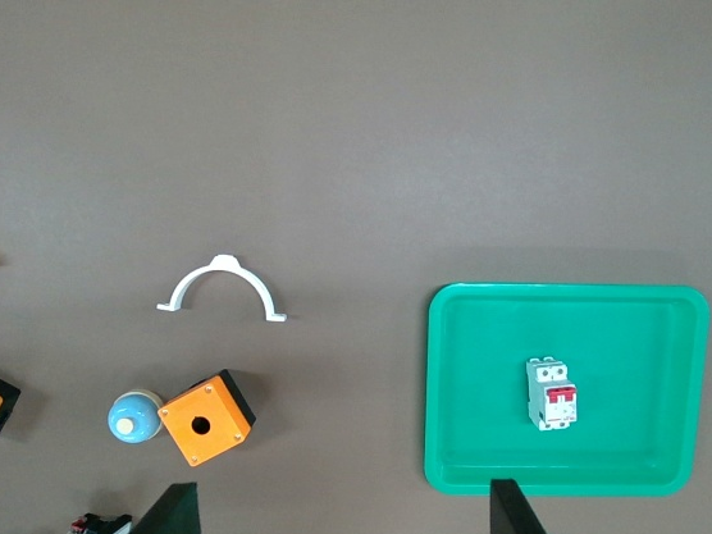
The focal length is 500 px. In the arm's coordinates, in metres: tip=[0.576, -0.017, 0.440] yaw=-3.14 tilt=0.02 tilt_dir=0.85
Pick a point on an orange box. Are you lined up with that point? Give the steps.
Orange box: pixel (210, 419)
Going straight down, the gripper lands at: (369, 310)
Error right in the image ~ -0.179 m
Error up in the image ~ -0.114 m
Image right, in the arm's axes = (cos(yaw), sin(yaw)) = (cos(-3.14), sin(-3.14)) = (-1.000, -0.002)
Image up, in the arm's axes = (-sin(yaw), cos(yaw)) = (0.002, -1.000)
Move = error right * image right + error up * image up = -0.179 * (-1.000, -0.002) + (-0.114) * (0.002, -1.000) = (0.179, 0.114) m
New position = tip + move = (0.576, -0.017) + (0.179, 0.114) = (0.755, 0.097) m
Distance to move = sqrt(0.179**2 + 0.114**2) = 0.212 m
Lined up (within 0.02 m)? 0.212 >= 0.02, so no
